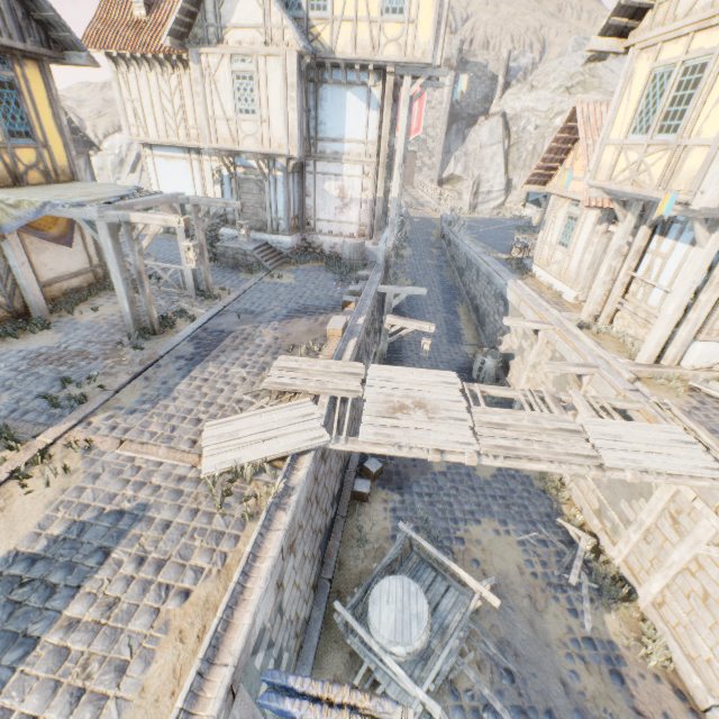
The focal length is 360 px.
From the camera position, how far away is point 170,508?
5.10 metres

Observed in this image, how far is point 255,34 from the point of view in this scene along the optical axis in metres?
12.1

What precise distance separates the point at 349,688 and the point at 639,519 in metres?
7.11

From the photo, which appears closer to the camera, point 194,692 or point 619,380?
point 194,692

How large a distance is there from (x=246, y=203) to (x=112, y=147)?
45648 millimetres

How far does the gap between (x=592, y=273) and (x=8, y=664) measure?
16214 millimetres

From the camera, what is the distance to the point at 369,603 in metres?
5.58

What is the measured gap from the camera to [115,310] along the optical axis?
33.9 feet

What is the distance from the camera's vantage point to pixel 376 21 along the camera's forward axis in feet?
38.0

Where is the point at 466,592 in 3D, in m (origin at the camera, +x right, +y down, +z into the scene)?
(1.89, 4.11, 6.34)

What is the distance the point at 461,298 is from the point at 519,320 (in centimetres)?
879

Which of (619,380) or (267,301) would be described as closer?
(619,380)

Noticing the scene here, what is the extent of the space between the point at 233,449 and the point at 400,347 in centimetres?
1108

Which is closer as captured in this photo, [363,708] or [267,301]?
[363,708]

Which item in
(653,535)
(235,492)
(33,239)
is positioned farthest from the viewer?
(33,239)

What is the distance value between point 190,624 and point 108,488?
8.29 feet

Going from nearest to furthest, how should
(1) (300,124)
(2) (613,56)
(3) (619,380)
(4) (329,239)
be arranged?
(3) (619,380) < (1) (300,124) < (4) (329,239) < (2) (613,56)

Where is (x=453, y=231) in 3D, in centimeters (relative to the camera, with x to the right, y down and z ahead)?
(593, -806, 2273)

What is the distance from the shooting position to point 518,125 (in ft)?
139

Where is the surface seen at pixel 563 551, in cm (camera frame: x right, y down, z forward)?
(480, 451, 846)

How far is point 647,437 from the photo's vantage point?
6.74 metres

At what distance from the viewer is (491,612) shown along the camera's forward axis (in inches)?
285

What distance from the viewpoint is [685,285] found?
8.09 m
